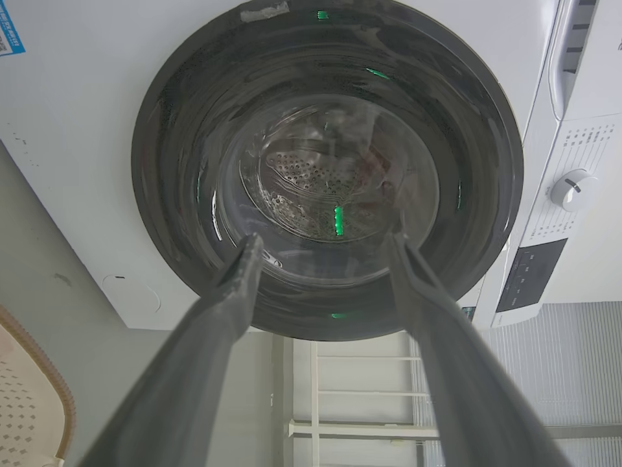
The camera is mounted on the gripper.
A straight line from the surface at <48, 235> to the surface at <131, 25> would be 15.9 inches long.
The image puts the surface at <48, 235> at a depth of 22.3 inches.
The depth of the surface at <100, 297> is 26.3 inches.
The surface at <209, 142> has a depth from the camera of 15.8 inches.
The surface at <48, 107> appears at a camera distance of 17.0 inches.
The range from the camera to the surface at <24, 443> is 16.2 inches.
